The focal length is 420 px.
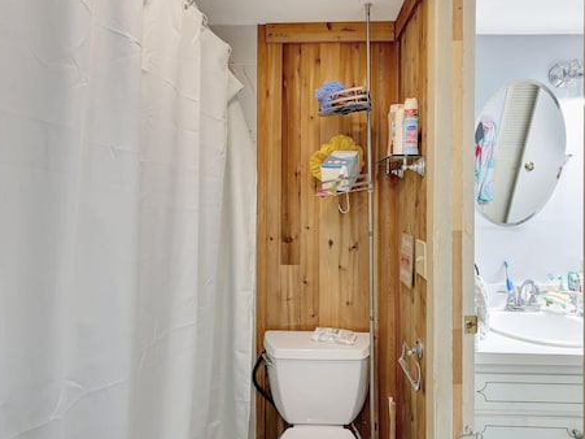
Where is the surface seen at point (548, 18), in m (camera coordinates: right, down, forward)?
(1.12, -0.88, 1.75)

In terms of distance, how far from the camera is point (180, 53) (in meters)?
1.26

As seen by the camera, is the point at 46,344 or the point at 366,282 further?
the point at 366,282

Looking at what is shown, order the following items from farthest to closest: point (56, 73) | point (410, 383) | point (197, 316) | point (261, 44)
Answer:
point (261, 44) → point (410, 383) → point (197, 316) → point (56, 73)

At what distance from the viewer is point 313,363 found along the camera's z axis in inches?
71.3

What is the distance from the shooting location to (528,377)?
1.45 metres

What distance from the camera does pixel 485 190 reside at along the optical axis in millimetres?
1925

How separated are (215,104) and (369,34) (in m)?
0.83

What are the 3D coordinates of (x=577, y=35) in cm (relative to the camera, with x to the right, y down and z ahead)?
(132, -85, 184)

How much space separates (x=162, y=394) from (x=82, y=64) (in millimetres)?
874

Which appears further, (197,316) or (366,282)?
(366,282)

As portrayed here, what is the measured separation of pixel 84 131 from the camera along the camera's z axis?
805 millimetres

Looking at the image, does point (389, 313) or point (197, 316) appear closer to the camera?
point (197, 316)

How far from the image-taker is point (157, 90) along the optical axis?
3.65 feet

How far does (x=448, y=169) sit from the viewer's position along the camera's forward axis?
1.32 metres

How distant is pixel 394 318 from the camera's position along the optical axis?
6.62ft

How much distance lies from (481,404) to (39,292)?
57.2 inches

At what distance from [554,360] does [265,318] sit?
1.24 metres

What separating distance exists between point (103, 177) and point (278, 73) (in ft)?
4.57

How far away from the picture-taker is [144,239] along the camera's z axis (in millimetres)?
1089

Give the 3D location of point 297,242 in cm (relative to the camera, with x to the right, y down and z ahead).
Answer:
(3, 11, 208)

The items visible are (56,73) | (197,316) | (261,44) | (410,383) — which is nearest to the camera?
(56,73)

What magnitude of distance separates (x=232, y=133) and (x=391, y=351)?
1.27 metres
